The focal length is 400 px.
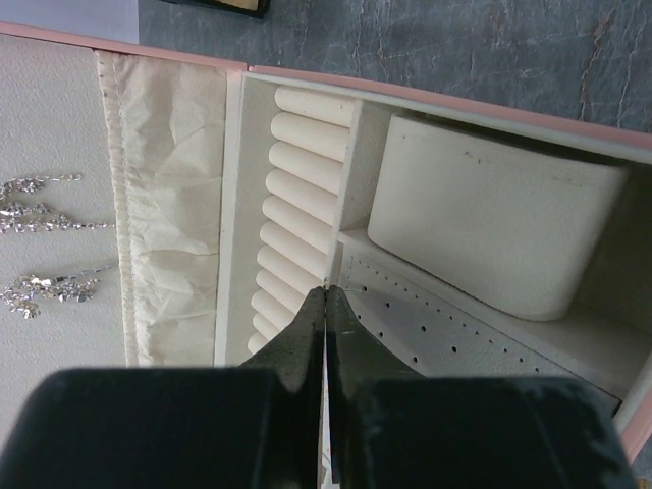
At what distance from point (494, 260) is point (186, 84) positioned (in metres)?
0.152

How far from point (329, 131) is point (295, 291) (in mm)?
79

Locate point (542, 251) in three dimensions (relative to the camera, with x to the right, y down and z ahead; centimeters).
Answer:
(5.4, 0.1, 10.1)

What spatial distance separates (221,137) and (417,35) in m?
0.111

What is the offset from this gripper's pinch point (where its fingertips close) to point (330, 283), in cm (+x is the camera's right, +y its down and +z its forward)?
(0.1, -0.3, 1.2)

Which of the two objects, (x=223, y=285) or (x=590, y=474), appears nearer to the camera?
(x=590, y=474)

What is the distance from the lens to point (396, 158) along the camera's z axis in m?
0.128

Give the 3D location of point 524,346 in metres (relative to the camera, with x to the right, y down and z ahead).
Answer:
(0.051, 0.027, 0.105)

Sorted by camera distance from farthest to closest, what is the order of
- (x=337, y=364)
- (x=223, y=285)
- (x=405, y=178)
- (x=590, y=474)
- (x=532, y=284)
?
(x=223, y=285) → (x=405, y=178) → (x=532, y=284) → (x=337, y=364) → (x=590, y=474)

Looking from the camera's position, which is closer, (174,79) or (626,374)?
(626,374)

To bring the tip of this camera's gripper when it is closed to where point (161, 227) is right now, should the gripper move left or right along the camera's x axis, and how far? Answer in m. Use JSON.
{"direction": "left", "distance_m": 0.082}

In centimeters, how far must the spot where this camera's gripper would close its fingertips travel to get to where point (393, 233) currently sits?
3.5

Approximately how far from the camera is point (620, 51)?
0.463 feet

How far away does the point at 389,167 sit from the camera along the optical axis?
132 mm

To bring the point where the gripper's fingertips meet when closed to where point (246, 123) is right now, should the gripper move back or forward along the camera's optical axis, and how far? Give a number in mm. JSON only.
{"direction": "forward", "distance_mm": 29}

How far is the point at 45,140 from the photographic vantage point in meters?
0.163

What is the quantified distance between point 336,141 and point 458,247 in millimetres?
69

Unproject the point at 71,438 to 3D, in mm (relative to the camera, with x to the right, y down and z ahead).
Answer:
(-20, 15, 30)

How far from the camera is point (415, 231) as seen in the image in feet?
0.415

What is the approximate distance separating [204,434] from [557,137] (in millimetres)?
91

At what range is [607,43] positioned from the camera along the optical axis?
0.144 meters

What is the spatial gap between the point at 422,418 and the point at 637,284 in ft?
0.373

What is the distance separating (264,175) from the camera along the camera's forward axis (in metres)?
0.195

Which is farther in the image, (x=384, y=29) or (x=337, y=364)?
(x=384, y=29)

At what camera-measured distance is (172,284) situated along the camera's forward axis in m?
0.210

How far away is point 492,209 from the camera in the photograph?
0.106m

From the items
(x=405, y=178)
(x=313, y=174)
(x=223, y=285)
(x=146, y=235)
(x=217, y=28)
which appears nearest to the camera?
(x=405, y=178)
